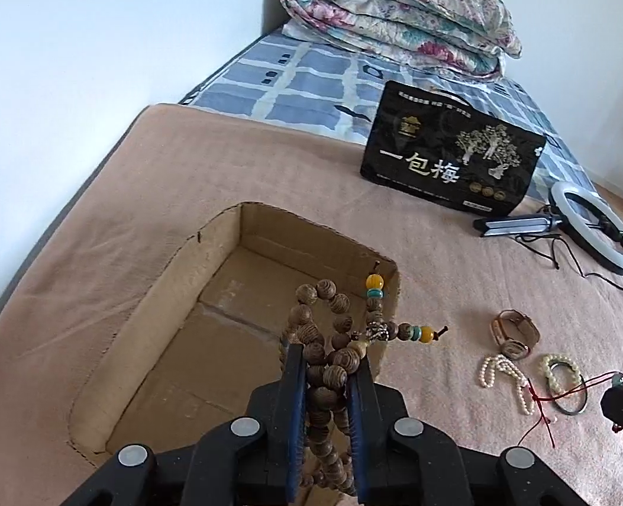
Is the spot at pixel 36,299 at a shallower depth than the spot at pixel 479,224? Yes
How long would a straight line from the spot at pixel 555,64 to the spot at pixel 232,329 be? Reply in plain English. They're about 1.765 m apart.
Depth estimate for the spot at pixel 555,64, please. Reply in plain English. Depth: 1.234 m.
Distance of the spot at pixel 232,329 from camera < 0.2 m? No
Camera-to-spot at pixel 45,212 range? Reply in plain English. I'd estimate 0.345 m.
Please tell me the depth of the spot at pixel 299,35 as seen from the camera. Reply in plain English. It's about 0.964 m away.
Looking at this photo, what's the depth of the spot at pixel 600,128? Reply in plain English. It's about 1.372 m away.
